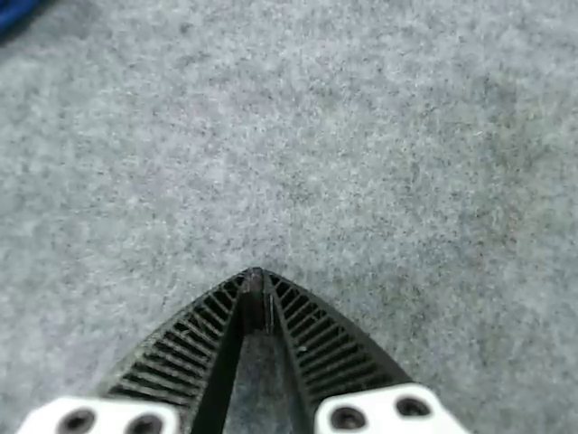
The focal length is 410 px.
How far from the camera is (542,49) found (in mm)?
139

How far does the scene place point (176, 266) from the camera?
130 millimetres

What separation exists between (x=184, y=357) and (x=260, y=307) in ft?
0.10

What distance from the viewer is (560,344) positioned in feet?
0.39

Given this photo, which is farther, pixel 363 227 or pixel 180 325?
pixel 363 227

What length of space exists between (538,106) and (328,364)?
11.1 centimetres

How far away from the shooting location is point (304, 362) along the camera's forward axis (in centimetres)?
8.7

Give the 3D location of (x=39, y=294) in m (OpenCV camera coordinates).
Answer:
(-0.076, 0.026, 0.131)

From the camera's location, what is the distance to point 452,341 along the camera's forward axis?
12.1 centimetres

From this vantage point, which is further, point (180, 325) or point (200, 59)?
point (200, 59)

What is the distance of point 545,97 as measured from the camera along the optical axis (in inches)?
5.32

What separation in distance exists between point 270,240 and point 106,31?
3.84 inches

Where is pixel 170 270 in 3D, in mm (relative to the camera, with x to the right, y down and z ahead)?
(-34, 18, 130)

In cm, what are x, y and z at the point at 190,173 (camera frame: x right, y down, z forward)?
(-3.0, -1.3, 13.6)

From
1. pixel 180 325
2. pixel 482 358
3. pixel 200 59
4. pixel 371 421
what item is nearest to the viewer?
pixel 371 421

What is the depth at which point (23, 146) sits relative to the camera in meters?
0.14

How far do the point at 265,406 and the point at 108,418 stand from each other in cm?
6.0

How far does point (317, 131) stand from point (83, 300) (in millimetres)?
92

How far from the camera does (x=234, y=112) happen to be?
140 millimetres

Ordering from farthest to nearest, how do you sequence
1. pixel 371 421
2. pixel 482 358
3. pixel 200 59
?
1. pixel 200 59
2. pixel 482 358
3. pixel 371 421

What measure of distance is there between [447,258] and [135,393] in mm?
94

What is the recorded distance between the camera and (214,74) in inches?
5.65
